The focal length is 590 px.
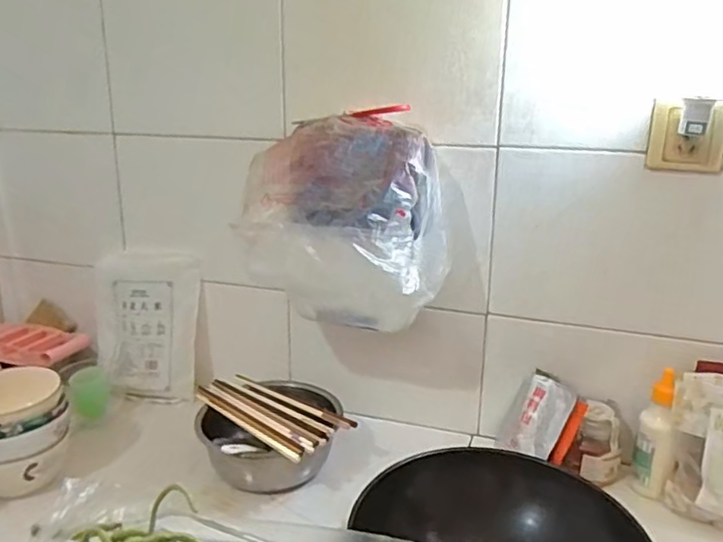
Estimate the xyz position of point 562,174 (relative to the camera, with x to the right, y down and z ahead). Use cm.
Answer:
(27.7, -13.3, 79.9)

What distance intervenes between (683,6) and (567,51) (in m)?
0.142

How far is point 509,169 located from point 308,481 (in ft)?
1.701

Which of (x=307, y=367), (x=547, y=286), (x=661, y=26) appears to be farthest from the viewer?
(x=307, y=367)

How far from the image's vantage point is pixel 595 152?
0.774 m

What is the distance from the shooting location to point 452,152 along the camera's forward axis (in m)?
0.830

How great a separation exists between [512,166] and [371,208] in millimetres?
236

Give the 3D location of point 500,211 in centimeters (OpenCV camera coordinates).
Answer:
(20.1, -8.7, 84.0)

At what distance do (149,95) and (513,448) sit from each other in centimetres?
83.9

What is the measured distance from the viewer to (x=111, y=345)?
1.057 m

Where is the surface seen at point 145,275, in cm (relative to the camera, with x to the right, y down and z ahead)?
(-39.5, 0.8, 108.2)

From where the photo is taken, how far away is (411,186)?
0.723 metres

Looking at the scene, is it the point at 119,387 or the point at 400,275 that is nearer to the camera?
the point at 400,275

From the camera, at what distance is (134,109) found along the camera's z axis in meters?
1.028

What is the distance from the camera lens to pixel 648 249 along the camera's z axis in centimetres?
79.5

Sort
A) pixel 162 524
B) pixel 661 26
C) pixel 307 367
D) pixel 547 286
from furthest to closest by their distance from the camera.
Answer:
pixel 307 367 > pixel 547 286 > pixel 661 26 > pixel 162 524

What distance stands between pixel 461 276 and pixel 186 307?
0.495 meters

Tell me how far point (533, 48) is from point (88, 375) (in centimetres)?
88.9

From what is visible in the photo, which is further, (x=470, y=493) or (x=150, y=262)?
(x=150, y=262)

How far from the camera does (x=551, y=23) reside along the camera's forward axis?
29.63 inches

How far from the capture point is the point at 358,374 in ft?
3.066

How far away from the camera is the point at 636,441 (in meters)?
0.802

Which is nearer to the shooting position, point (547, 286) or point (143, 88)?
point (547, 286)
